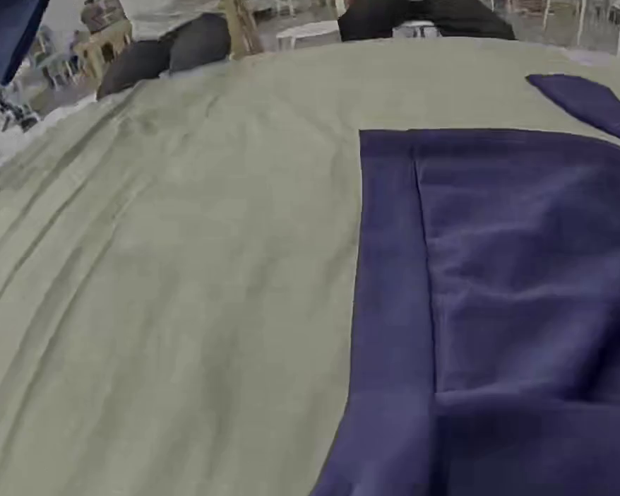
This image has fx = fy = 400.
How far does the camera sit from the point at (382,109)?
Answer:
Looks like 50.1 cm.
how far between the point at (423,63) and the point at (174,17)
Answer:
Roughly 96.3 cm.
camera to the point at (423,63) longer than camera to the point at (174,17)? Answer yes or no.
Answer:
No
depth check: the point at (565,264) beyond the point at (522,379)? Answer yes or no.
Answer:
Yes
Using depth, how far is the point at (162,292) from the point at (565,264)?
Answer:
Around 28.4 cm.
